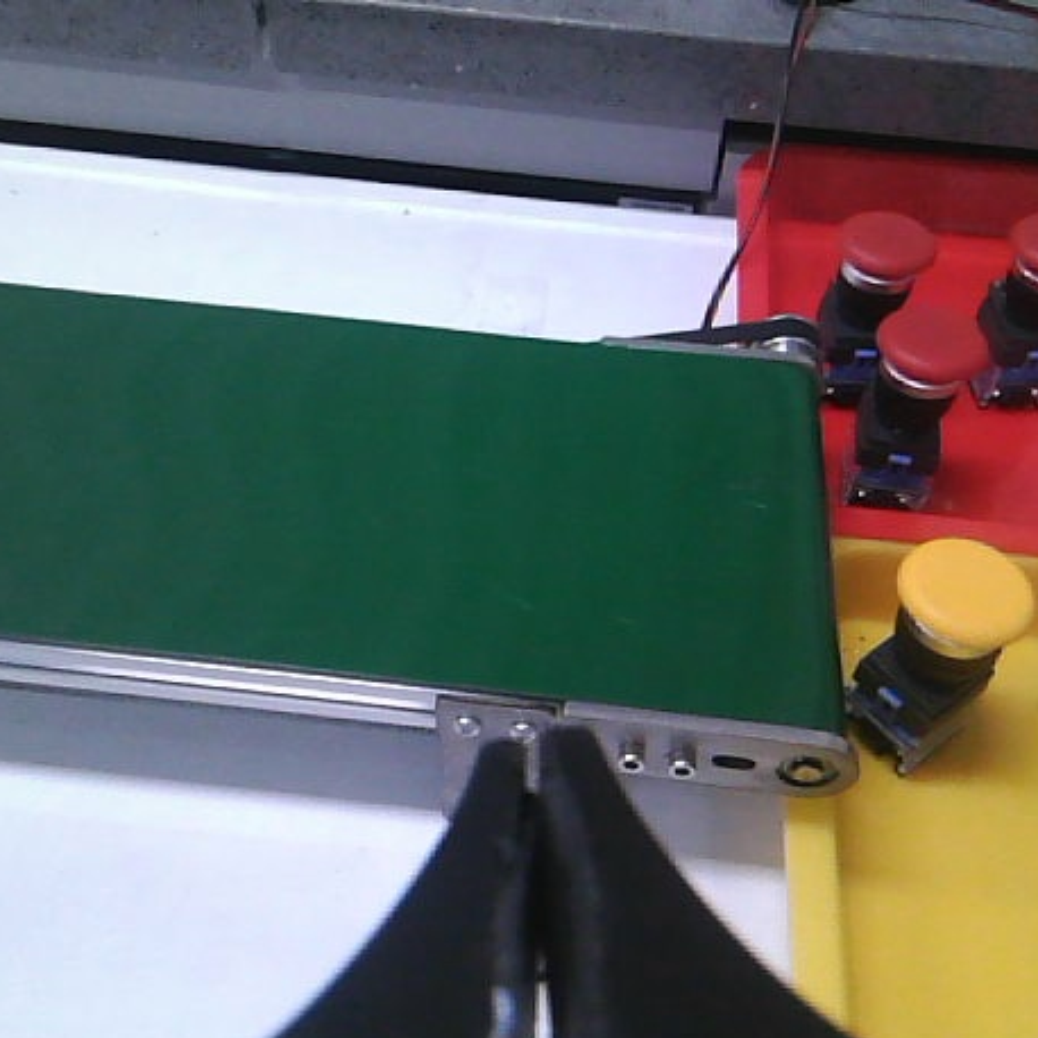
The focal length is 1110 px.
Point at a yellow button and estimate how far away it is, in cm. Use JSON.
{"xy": [959, 588], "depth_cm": 31.7}
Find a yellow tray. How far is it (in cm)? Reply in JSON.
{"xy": [950, 934], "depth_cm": 32.9}
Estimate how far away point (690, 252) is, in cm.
55.2
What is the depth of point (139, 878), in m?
0.336
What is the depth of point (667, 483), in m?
0.351
